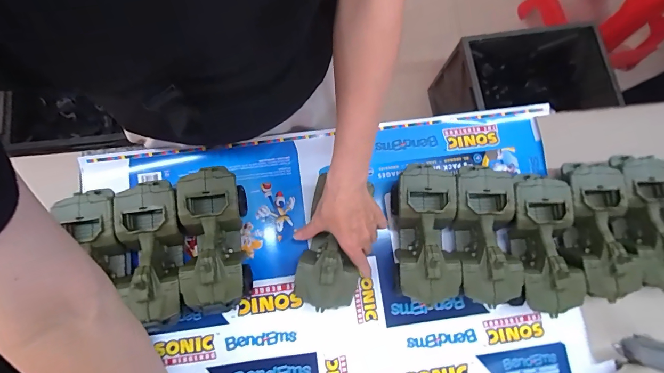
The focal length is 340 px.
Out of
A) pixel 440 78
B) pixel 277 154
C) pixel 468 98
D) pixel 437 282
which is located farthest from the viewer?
pixel 440 78

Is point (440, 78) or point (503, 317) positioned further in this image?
point (440, 78)

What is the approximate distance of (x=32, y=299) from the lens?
226mm

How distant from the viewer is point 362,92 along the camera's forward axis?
34.9cm

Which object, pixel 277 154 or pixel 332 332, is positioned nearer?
pixel 332 332

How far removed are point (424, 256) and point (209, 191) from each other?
29.4 cm

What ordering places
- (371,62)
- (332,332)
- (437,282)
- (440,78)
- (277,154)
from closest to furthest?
(371,62)
(437,282)
(332,332)
(277,154)
(440,78)

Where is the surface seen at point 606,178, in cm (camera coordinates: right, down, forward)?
(37.6, -1.1, 46.7)

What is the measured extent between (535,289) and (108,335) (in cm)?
47.1

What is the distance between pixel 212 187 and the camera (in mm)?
452

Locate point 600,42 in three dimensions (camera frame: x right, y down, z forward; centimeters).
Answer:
(80.3, -43.0, 101.8)

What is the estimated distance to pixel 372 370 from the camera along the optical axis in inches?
18.70

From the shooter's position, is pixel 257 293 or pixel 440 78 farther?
pixel 440 78

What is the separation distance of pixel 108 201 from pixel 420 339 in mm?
464

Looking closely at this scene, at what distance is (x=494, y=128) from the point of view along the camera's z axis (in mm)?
552

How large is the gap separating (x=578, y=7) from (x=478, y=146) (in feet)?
4.672

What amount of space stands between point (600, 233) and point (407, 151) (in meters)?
0.283

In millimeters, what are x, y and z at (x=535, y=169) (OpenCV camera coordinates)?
(323, -27, 541)

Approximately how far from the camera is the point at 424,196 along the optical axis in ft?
1.604

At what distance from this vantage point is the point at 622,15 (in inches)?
40.56

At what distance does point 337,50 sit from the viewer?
1.161 ft

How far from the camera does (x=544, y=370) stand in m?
0.480

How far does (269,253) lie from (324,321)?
12.5 cm
